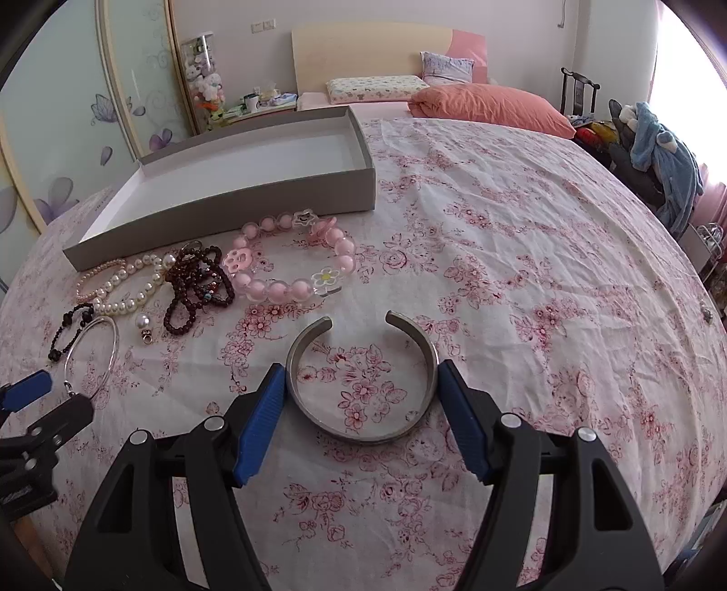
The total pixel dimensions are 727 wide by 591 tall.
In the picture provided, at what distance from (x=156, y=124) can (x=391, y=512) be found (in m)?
2.06

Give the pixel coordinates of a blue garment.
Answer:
(668, 167)

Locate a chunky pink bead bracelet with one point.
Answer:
(291, 263)

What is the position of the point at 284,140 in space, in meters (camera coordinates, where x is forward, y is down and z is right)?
(0.307, -0.196, -0.099)

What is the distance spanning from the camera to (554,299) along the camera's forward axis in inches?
5.74

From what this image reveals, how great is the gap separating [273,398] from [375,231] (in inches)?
5.08

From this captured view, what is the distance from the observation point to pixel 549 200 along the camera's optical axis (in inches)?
8.53

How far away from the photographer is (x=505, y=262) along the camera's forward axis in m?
0.17

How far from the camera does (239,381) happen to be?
0.12m

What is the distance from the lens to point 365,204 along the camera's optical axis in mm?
195

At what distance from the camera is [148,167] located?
295 millimetres

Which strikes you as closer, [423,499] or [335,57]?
[423,499]

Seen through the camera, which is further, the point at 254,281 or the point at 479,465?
the point at 254,281

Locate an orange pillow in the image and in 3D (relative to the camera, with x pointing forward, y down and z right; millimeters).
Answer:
(491, 106), at (852, -758, 517)

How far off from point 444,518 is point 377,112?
1595mm

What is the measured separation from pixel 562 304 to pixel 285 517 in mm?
187

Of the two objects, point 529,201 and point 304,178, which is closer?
point 304,178

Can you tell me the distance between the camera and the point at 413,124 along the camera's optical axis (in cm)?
33.8

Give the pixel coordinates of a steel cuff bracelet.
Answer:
(363, 428)

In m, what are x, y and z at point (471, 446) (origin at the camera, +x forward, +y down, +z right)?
(0.072, 0.046, 0.033)

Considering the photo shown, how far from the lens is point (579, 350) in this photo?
122mm
